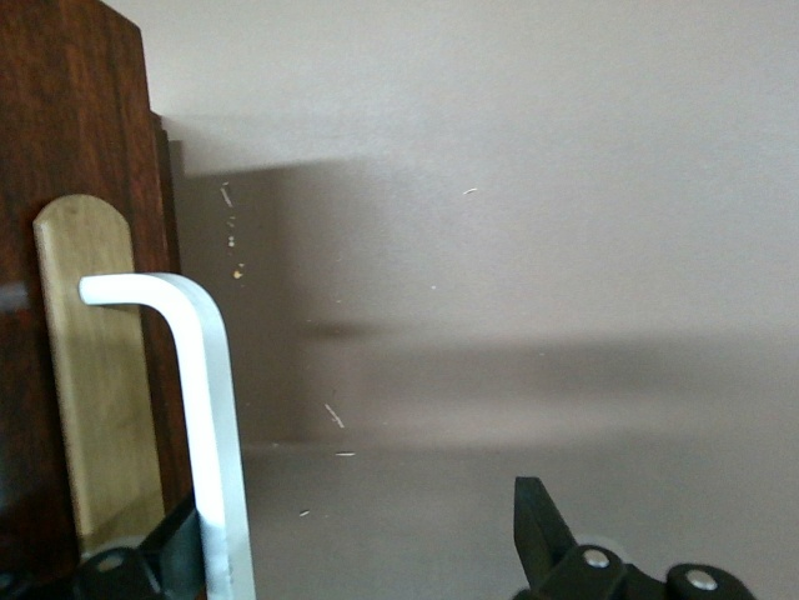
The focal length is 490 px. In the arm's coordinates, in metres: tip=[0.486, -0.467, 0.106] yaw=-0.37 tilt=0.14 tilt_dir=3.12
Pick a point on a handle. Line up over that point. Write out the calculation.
Handle: pixel (206, 400)
Going straight down, the gripper lands at: (411, 387)
Gap right in the image ≈ -0.032 m
Gap up in the image ≈ 0.046 m, after correcting for the viewing angle (in raw pixels, the point is below the landing spot)
Image right, in the arm's axes = (cos(yaw), sin(yaw)) = (cos(-0.37), sin(-0.37)) = (0.932, -0.362)
Image up, in the arm's axes = (-sin(yaw), cos(yaw)) = (0.362, 0.932)
Move = gap right * image right + gap up * image up = -0.032 * (0.932, -0.362) + 0.046 * (0.362, 0.932) = (-0.013, 0.054) m
Target = tip + move = (0.486, -0.467) + (-0.013, 0.054) = (0.473, -0.413) m
Distance to move = sqrt((-0.013)^2 + 0.054^2) = 0.056 m
Lined up already (within 0.02 m)? 0.056 >= 0.02, so no
